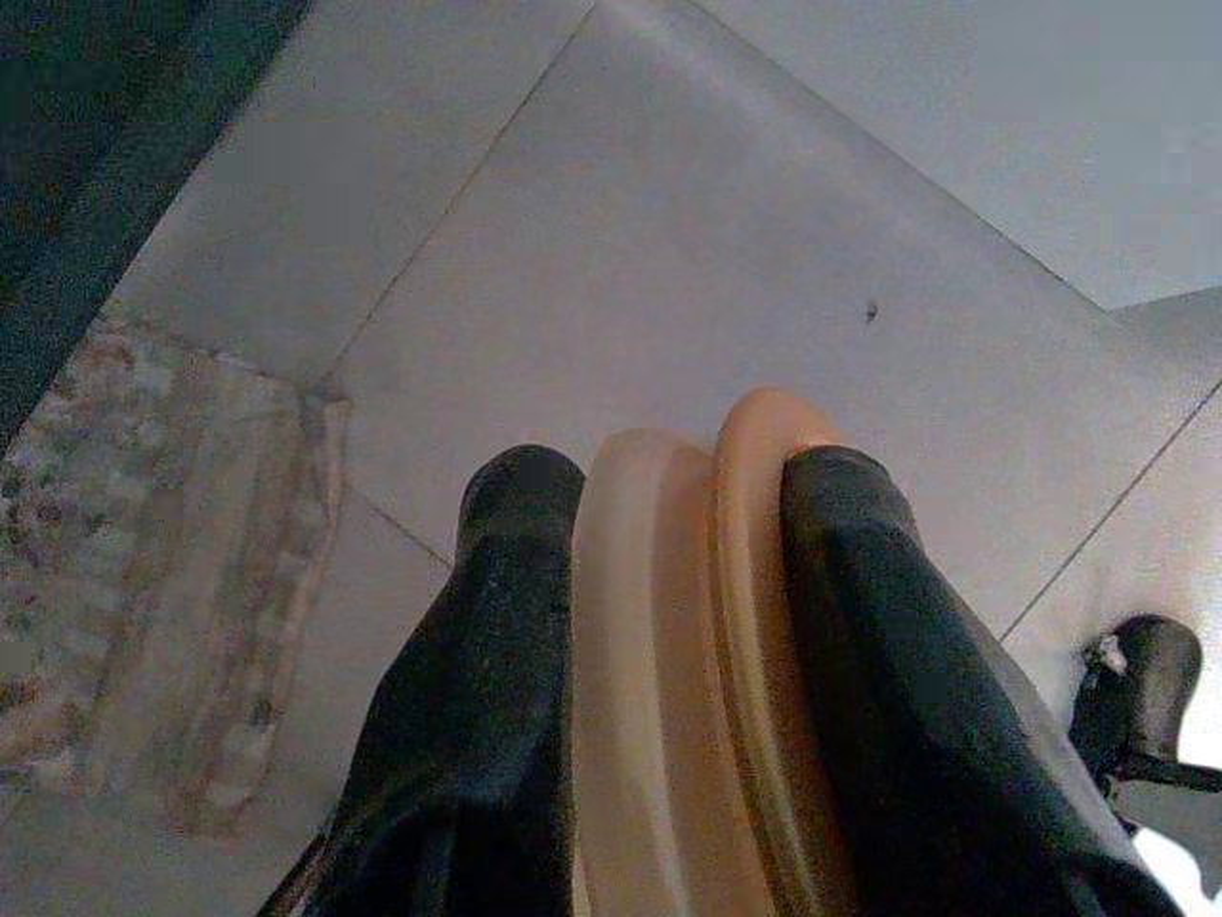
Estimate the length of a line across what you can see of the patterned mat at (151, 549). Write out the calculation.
Real size ≈ 38.0 cm
Edge pixels: (86, 795), (205, 352)
Size in pixels = √((205 - 86)² + (795 - 352)²) = 459 px
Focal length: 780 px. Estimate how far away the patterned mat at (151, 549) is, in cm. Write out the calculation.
Depth = focal length × real size / size in pixels = 780 × 38.0 / 459 = 64.6 cm
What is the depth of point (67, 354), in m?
0.611
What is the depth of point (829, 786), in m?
0.065
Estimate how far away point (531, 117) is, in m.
0.626
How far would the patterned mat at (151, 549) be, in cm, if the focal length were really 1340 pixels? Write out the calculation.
Depth = focal length × real size / size in pixels = 1340 × 38.0 / 459 = 110.9 cm
